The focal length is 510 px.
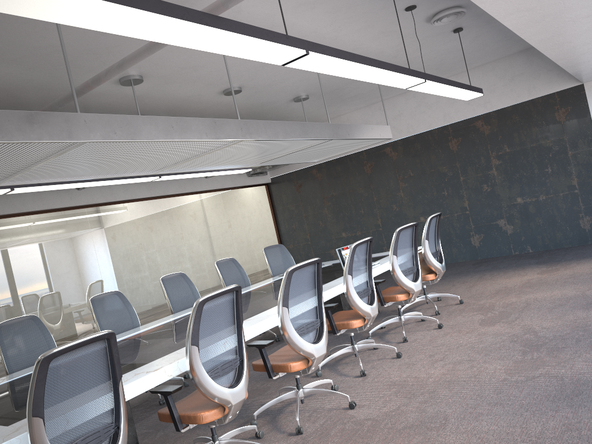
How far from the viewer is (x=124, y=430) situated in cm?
257

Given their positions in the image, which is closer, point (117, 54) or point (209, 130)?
point (209, 130)

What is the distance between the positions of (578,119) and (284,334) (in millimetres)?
6912

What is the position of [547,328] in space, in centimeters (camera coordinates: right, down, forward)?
(227, 96, 463)

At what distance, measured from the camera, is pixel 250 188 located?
1145 centimetres

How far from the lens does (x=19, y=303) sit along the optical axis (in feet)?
23.3

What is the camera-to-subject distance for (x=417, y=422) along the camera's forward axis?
3355 mm

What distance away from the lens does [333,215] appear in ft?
36.3

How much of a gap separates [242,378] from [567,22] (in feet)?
12.4

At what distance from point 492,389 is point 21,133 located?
3.51m

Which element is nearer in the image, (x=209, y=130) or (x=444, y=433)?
(x=444, y=433)

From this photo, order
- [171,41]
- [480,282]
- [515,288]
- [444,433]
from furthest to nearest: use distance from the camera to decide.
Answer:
[480,282]
[515,288]
[444,433]
[171,41]

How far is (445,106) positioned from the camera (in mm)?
9382

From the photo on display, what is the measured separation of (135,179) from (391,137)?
3587 millimetres

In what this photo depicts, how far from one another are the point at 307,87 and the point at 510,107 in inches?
145

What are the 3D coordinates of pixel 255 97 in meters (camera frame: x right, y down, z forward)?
(-0.59, -1.83, 7.56)

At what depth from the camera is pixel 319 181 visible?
11149 millimetres

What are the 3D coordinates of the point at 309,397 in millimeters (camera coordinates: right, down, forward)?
(113, 1463, 4275)

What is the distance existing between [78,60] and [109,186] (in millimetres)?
3942

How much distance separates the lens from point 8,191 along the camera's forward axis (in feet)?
17.9

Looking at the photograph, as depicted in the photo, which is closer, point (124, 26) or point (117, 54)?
point (124, 26)

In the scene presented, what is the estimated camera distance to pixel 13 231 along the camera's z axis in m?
7.20

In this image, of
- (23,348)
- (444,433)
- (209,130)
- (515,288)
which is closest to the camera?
(444,433)
